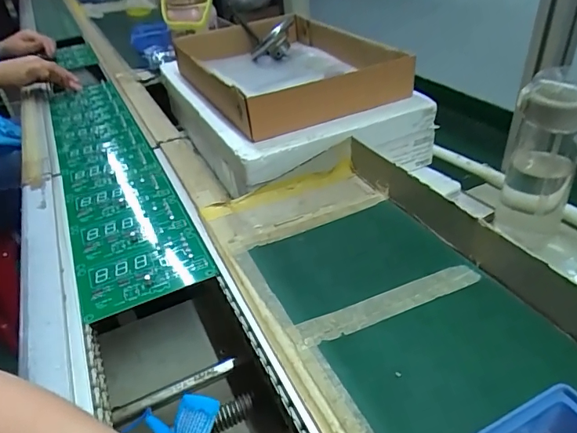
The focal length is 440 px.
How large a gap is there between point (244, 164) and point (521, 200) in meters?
0.35

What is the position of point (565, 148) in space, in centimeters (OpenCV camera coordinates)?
(31.5, -7.7, 50.6)

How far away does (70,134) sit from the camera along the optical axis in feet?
2.46

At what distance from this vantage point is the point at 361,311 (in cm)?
35.9

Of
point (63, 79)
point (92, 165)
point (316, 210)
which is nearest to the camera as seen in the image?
point (316, 210)

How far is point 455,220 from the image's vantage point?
407 mm

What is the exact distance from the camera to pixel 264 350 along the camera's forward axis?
34.6 cm

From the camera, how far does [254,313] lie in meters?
0.37

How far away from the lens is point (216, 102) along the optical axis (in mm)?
635

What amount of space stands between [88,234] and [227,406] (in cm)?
25.2

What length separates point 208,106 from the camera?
0.67 metres

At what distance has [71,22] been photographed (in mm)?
2051

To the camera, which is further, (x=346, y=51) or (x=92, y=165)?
(x=346, y=51)

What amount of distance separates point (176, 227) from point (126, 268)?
0.07 meters

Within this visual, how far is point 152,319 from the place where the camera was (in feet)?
1.73

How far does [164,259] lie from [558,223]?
1.565 ft

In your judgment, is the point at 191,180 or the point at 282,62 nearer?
the point at 191,180

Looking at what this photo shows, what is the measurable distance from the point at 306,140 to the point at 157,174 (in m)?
0.21

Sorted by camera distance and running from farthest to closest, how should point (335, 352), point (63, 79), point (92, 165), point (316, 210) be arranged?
point (63, 79) > point (92, 165) > point (316, 210) > point (335, 352)

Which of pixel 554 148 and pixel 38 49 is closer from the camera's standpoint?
pixel 554 148

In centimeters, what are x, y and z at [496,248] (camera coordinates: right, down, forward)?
(17.4, 2.6, 37.1)

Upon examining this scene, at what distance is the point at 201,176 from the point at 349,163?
0.18 metres

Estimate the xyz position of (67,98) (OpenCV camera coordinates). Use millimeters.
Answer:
(-460, -246, 926)
